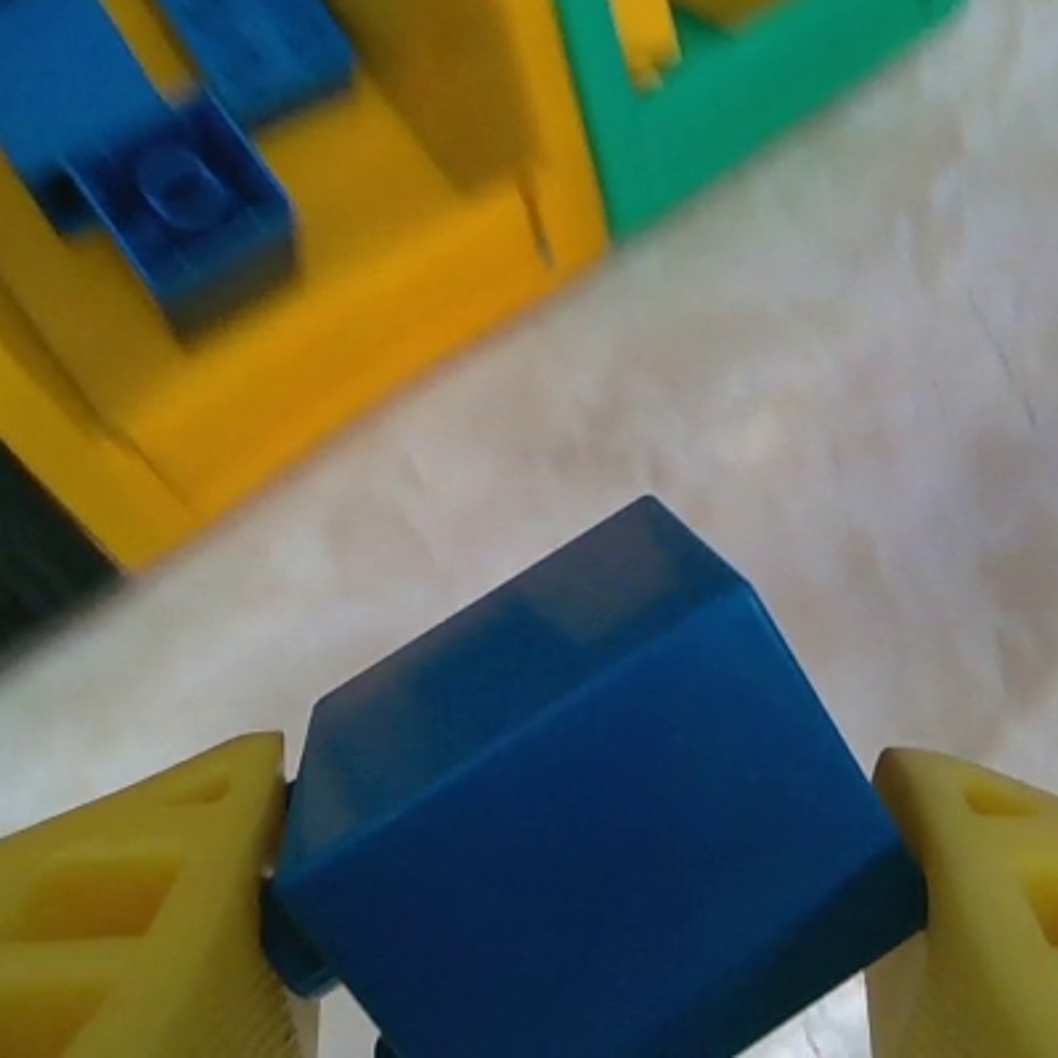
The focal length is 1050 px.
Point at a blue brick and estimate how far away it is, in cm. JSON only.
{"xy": [266, 43], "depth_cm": 23.5}
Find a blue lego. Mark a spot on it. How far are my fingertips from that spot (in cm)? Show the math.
Where the fingertips would meet: pixel (596, 810), depth: about 9.4 cm
Blue lego: pixel (589, 831), depth: about 7.5 cm
Ahead = object depth - fingertip depth = 7.5 - 9.4 = -1.9 cm
Right of the fingertips: about -0.1 cm
Down from the fingertips: about -0.5 cm
Total distance = sqrt(ahead^2 + right^2 + down^2) = sqrt((-1.9)^2 + (-0.1)^2 + (-0.5)^2) = 2.0 cm
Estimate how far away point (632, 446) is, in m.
0.26
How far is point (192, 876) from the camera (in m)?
0.07
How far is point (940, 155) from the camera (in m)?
0.29
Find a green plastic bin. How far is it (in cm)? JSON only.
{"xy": [743, 88], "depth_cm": 23.6}
